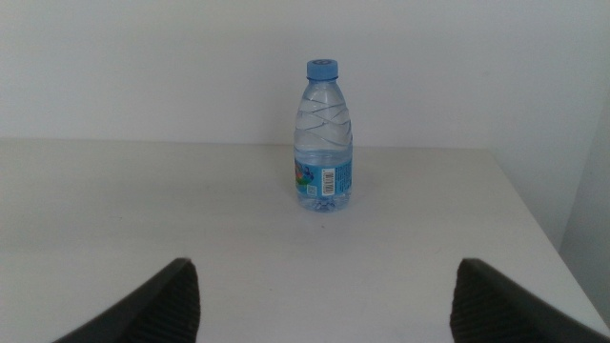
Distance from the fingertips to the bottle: 13.5 in.
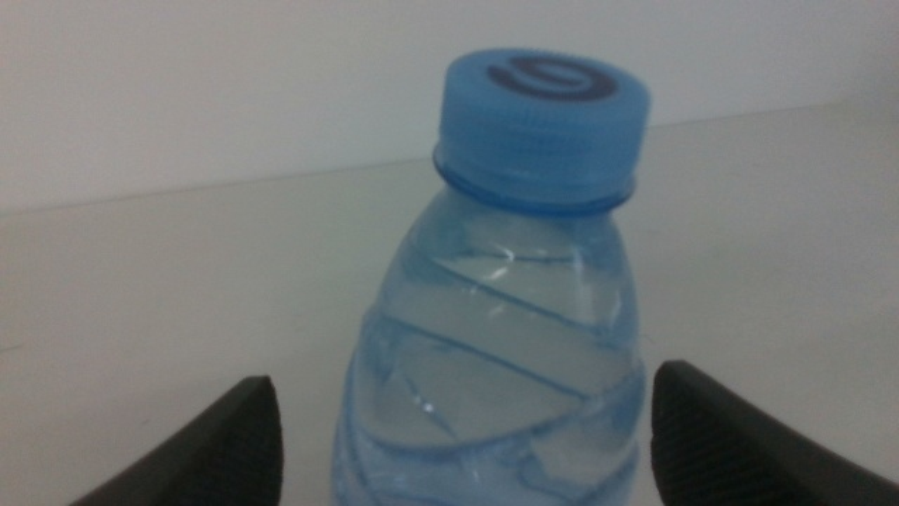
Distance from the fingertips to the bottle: 6.6 in.
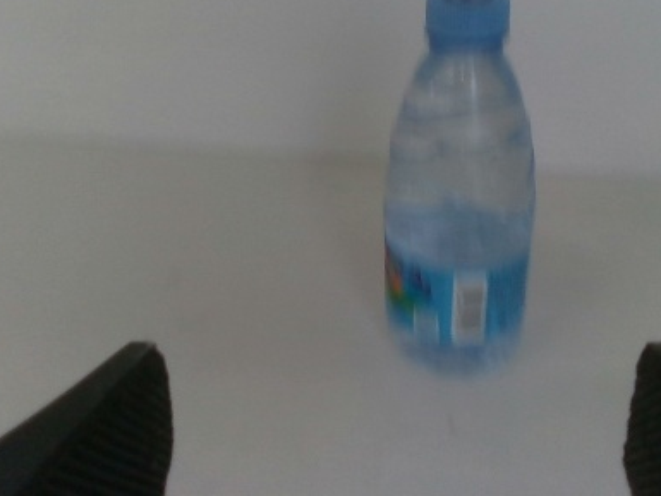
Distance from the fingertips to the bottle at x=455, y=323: 8.8 in.
